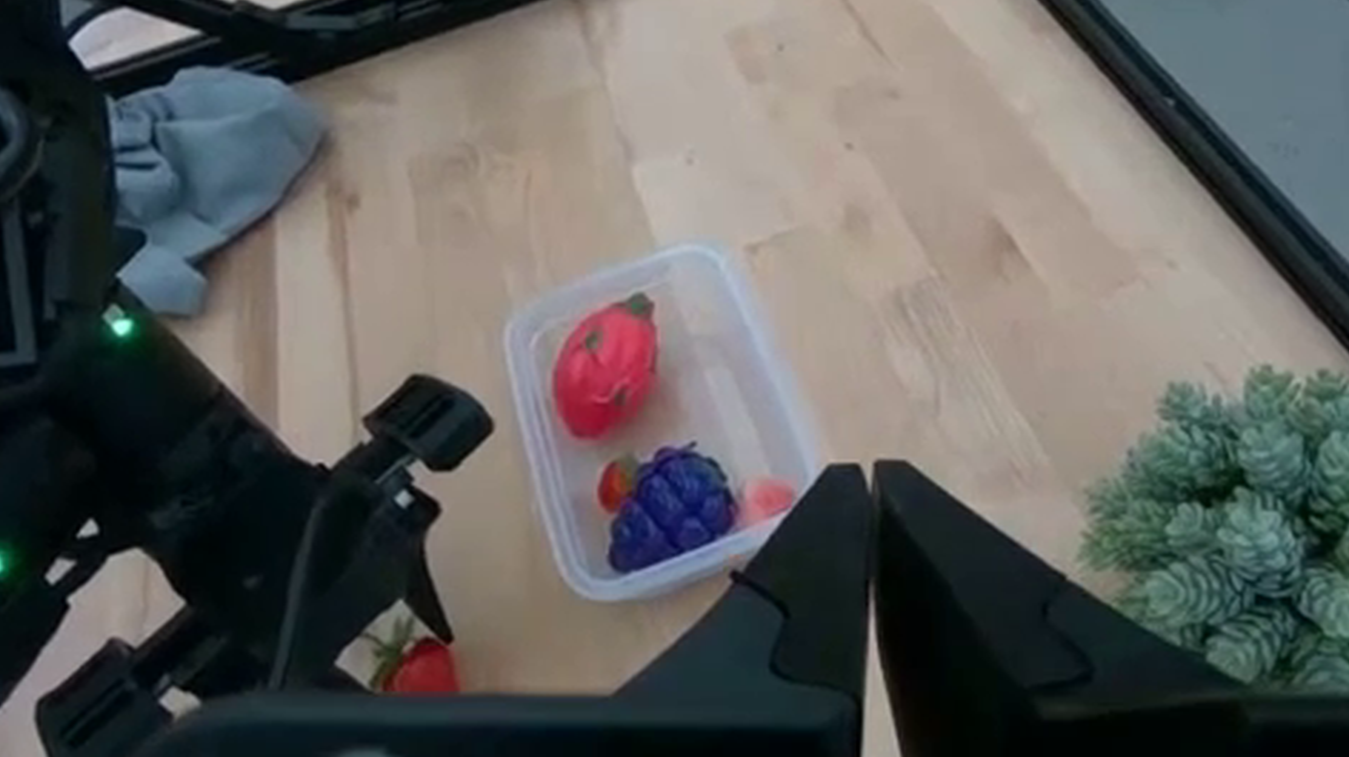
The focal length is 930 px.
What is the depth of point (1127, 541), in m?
0.325
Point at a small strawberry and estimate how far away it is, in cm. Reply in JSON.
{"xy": [415, 669], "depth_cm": 39.9}
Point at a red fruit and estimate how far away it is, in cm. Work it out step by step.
Pixel: (601, 369)
Edge pixels: (604, 309), (604, 432)
Size in the image = 432 − 309 = 123 px
Physical size ≈ 6.2 cm
Depth = focal length × physical size ÷ size in the image = 930 × 6.2 ÷ 123 = 46.9 cm
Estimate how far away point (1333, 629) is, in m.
0.267
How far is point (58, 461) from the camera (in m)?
0.259
